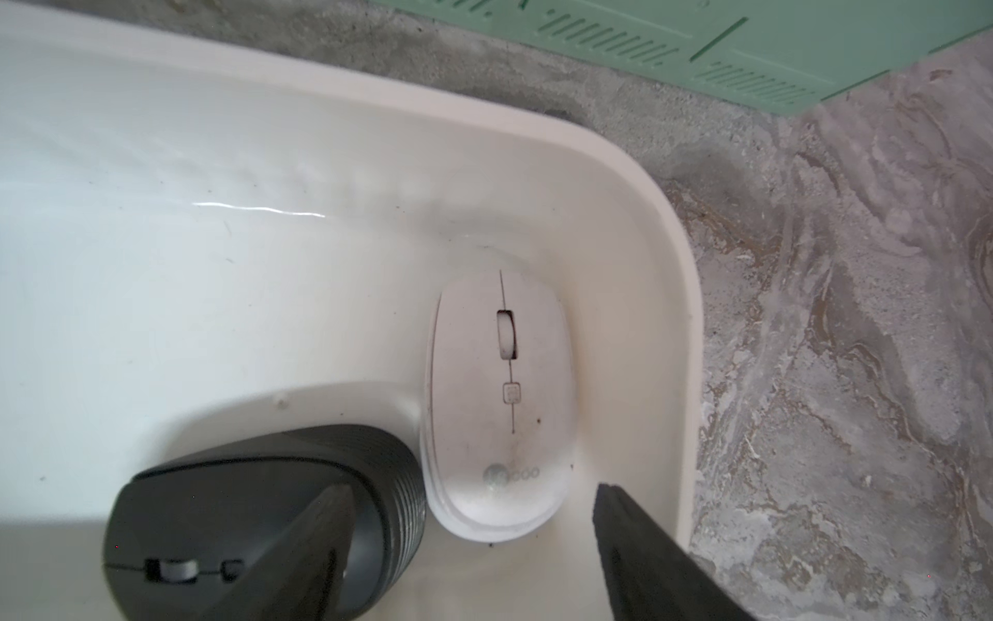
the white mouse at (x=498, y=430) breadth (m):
0.06
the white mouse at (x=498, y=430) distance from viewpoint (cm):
12
